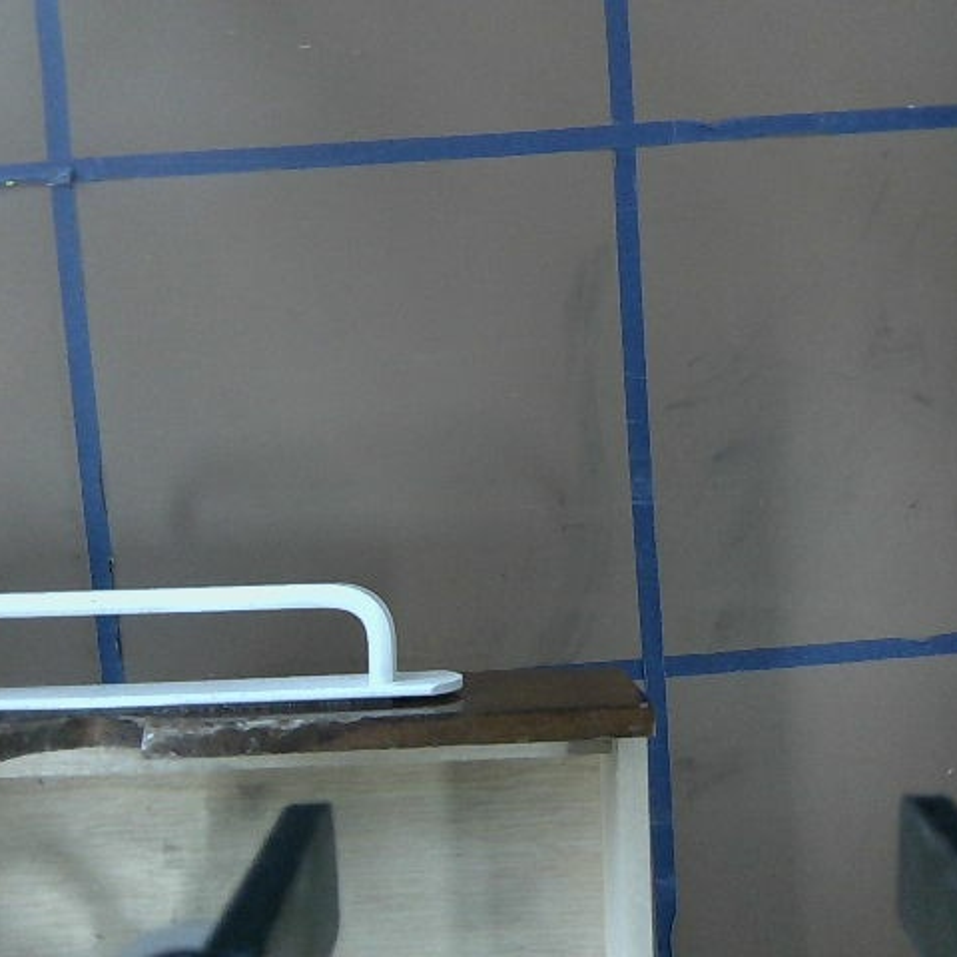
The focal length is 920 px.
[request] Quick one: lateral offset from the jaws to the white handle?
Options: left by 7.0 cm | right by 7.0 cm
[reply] left by 7.0 cm
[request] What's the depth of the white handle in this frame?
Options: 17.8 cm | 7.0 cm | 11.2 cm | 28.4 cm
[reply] 28.4 cm
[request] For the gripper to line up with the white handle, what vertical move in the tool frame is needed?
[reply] up by 1.0 cm
